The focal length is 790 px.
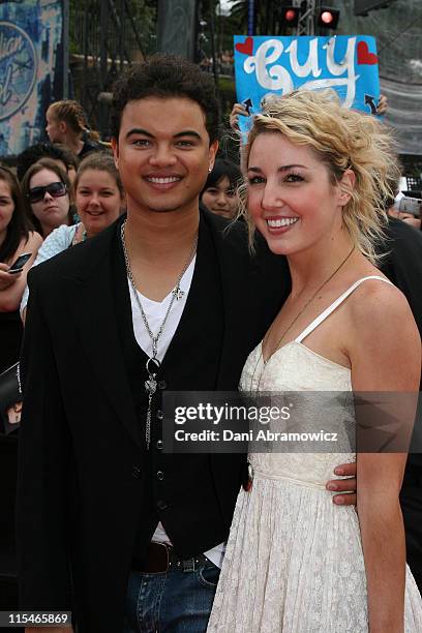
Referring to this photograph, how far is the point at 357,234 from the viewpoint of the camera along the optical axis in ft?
6.93

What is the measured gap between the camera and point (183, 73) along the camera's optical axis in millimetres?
2242

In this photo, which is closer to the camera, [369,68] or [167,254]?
[167,254]

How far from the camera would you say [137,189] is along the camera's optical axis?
221 cm

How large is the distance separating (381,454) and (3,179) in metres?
2.73

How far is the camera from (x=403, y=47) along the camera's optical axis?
1218 centimetres

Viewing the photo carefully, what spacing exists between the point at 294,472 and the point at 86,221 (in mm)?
2310

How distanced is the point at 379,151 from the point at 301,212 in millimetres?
323

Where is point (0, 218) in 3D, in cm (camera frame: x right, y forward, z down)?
(-104, 392, -49)

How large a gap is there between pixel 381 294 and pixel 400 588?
69 centimetres

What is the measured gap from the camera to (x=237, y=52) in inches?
200

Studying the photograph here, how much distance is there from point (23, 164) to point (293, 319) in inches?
160

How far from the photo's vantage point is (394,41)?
12164 millimetres

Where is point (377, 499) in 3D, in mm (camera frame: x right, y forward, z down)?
(393, 1869, 432)

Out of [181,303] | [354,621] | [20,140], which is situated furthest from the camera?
[20,140]

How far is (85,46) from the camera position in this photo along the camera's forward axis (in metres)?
13.5

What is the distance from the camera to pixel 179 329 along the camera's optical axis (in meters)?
2.19

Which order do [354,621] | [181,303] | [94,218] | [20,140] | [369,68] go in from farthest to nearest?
1. [20,140]
2. [369,68]
3. [94,218]
4. [181,303]
5. [354,621]

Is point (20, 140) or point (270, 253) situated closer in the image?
point (270, 253)

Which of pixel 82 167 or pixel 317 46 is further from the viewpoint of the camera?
pixel 317 46

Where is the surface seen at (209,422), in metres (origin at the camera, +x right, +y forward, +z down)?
(0.00, 2.17, 0.29)

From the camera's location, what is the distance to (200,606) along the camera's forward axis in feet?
7.29

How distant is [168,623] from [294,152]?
4.39 ft
